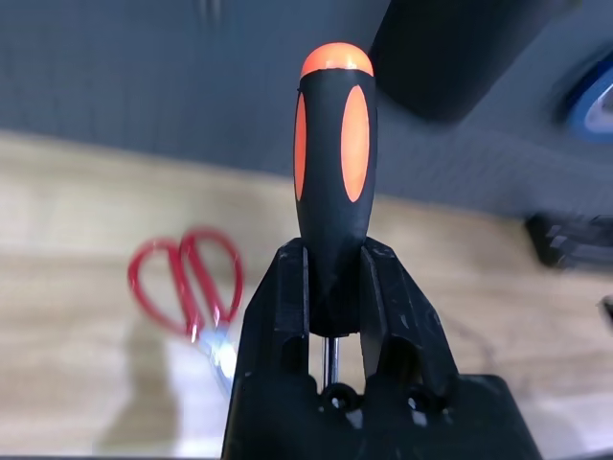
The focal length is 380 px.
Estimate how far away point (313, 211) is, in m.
0.116
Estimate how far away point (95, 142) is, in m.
0.310
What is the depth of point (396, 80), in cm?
18.1
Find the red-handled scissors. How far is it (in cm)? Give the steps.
Location: (186, 248)
Edges: (142, 306), (239, 257)
Size in the image = sqrt((239 - 142)^2 + (306 - 257)^2) = 109 px
Real size ≈ 9.3 cm
Distance from the camera = focal length * real size / size in the image = 380 * 9.3 / 109 = 32.4 cm
